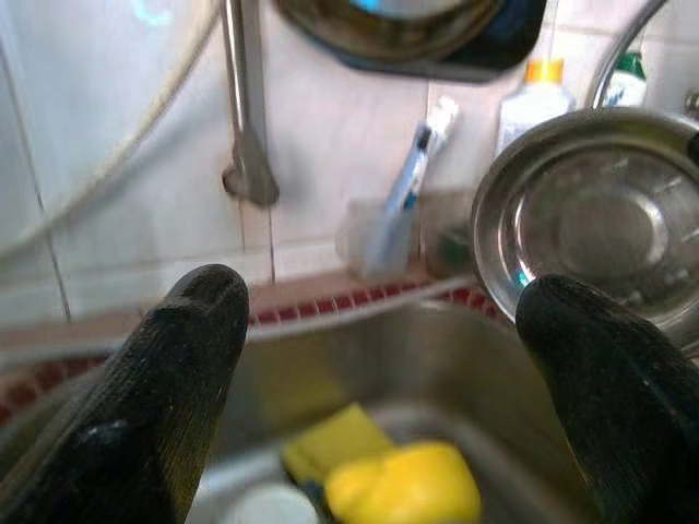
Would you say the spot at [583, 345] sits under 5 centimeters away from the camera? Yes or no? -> No.
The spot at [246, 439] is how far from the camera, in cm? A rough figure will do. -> 41
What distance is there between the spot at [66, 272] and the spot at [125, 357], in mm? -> 369
